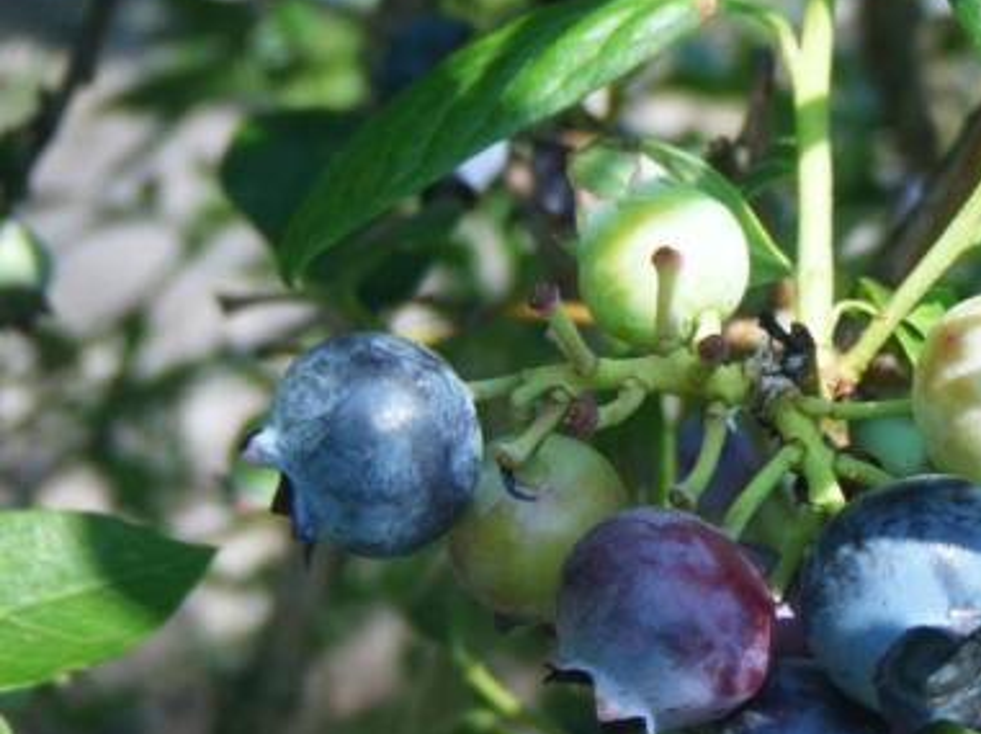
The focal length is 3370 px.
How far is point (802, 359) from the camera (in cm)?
20.9
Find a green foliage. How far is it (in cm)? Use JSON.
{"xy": [493, 101], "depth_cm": 22.9}
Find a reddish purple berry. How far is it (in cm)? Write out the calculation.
Pixel: (663, 619)
Opposite edges: (590, 531), (735, 706)
Apparent size = √((735 - 590)² + (706 - 531)²) = 227 px
Real size ≈ 1.3 cm
Depth = focal length × real size / apparent size = 3370 × 1.3 / 227 = 19.3 cm
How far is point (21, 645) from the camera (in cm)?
23.7
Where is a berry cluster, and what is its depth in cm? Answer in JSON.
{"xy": [693, 583], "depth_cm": 19.8}
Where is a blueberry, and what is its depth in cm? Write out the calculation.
Pixel: (925, 601)
Opposite edges: (920, 727), (928, 477)
Apparent size = √((928 - 920)² + (727 - 477)²) = 250 px
Real size ≈ 1.4 cm
Depth = focal length × real size / apparent size = 3370 × 1.4 / 250 = 18.9 cm
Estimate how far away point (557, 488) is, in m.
0.210
